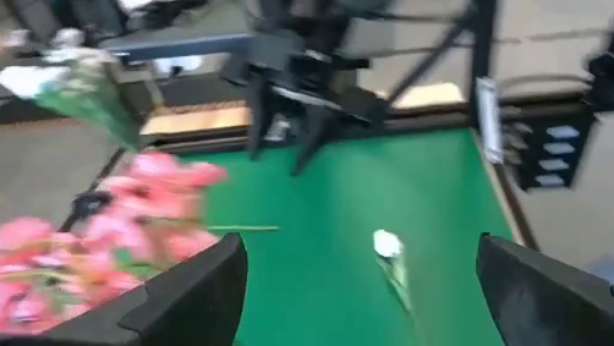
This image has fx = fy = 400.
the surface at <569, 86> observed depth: 78 centimetres
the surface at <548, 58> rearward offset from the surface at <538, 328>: 245 centimetres
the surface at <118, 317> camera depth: 6 centimetres
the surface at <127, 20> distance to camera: 115 centimetres
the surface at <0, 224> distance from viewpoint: 223 centimetres
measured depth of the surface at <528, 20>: 294 centimetres
